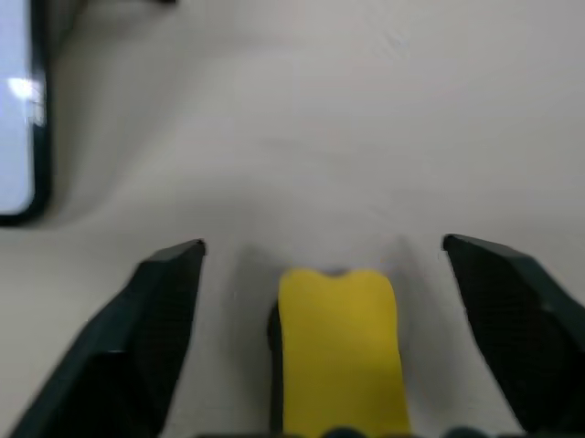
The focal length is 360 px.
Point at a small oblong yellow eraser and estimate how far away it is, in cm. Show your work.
Position in the image: (341, 341)
Edge pixels: (271, 355), (398, 351)
Apparent size = sqrt((398 - 271)^2 + (355 - 351)^2) = 127 px
Physical size: about 3.4 cm
Depth = focal length * physical size / apparent size = 360 * 3.4 / 127 = 9.6 cm
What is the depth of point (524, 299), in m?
0.071
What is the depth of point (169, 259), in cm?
7.9
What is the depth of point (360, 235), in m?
0.122
